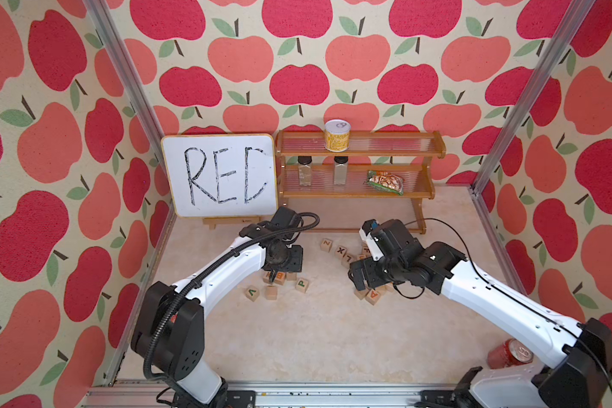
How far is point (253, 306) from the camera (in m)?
0.917
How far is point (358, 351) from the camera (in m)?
0.845
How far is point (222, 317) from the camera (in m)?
0.901
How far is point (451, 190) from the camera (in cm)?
122.4
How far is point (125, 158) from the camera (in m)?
0.919
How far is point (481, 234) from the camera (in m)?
1.094
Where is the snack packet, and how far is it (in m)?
(394, 182), 0.953 m
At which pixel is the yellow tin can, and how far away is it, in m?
(337, 133), 0.881 m
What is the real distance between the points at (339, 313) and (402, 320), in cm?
18.1
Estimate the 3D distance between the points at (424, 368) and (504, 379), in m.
0.277
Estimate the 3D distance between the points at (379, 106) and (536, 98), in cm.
46.4
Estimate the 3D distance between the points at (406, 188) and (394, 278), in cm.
65.4
